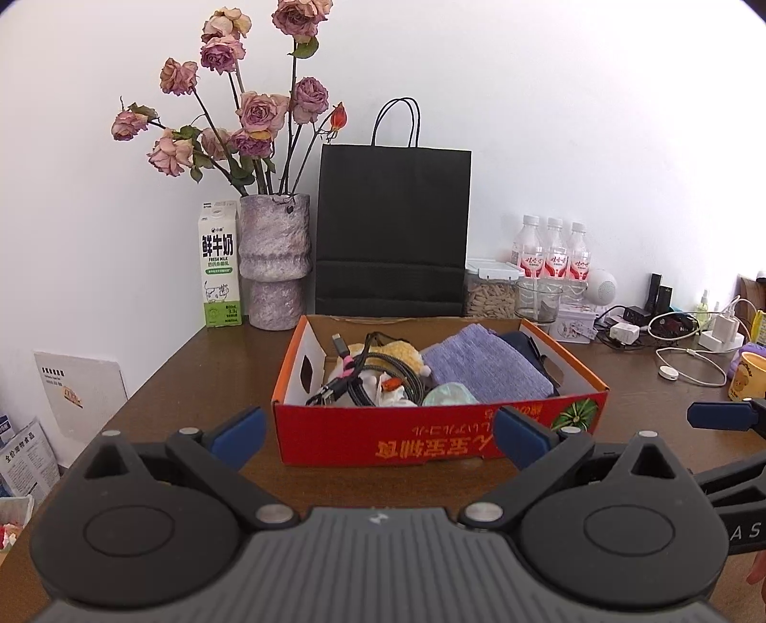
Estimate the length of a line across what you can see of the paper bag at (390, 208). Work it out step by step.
True size ~ 24.7 cm
Edges: (318, 205), (468, 212)
Apparent size = sqrt((468 - 318)**2 + (212 - 205)**2) = 150 px
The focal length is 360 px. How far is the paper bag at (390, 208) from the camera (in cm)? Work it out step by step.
Depth = focal length * true size / apparent size = 360 * 24.7 / 150 = 59.3 cm
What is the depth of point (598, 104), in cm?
59.3
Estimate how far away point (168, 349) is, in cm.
74.9
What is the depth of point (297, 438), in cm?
28.9
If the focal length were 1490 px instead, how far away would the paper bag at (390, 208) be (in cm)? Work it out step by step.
Depth = focal length * true size / apparent size = 1490 * 24.7 / 150 = 245.4 cm
